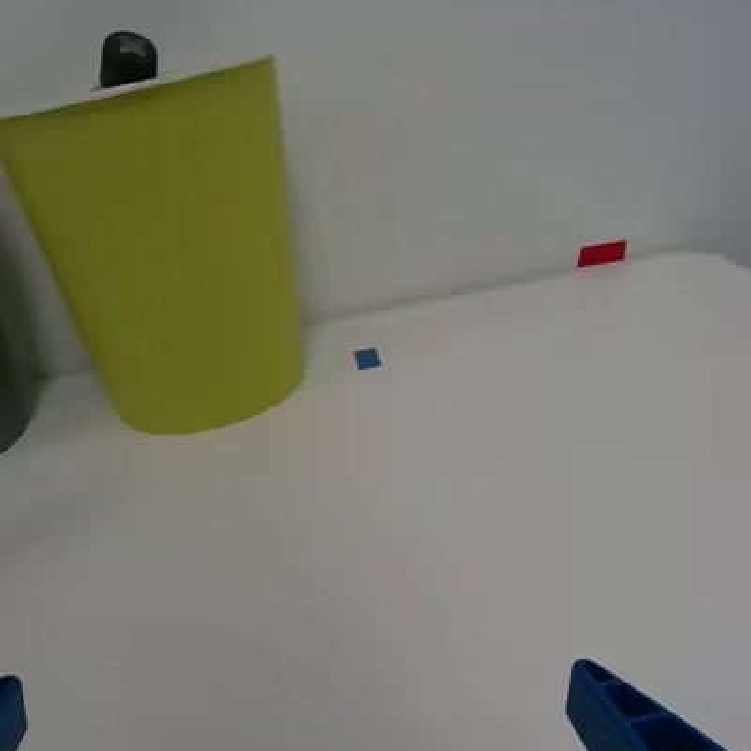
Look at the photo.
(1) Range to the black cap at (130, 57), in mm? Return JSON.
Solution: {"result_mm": 402}
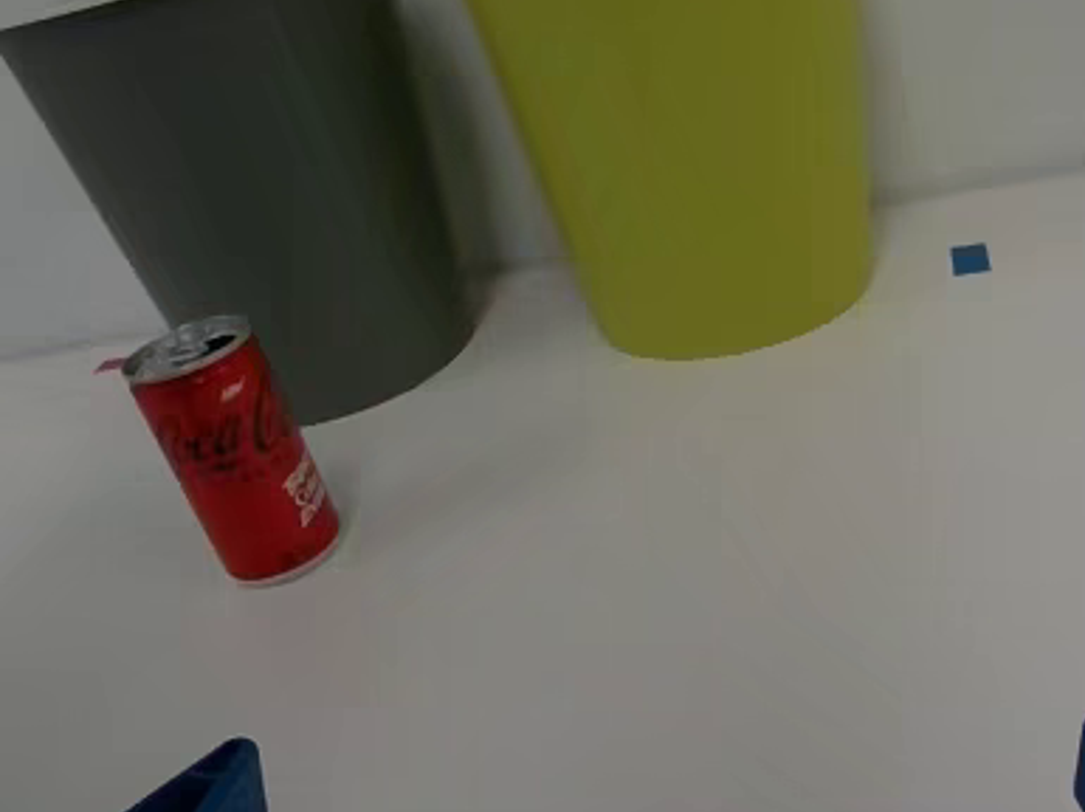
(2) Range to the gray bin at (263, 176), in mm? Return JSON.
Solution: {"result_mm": 527}
